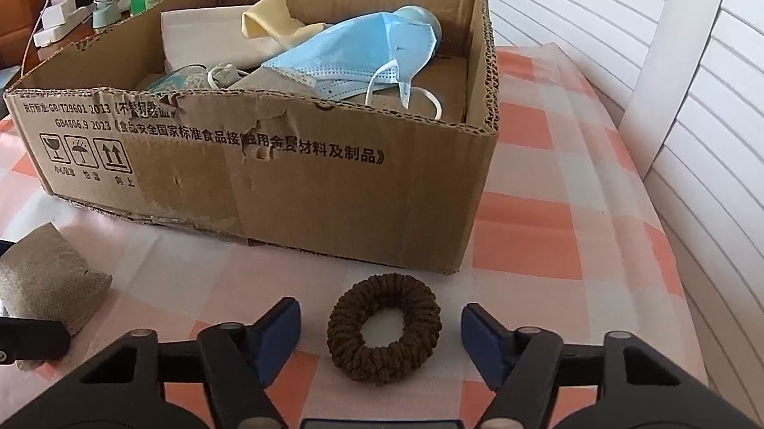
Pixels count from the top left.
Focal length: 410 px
Q1. Need depth of the blue face mask from the camera. In centimetres, please.
A1. About 26.1 centimeters.

Q2. Looking at the brown knitted scrunchie, how wide is it? In centimetres, please.
A2. About 4.4 centimeters.

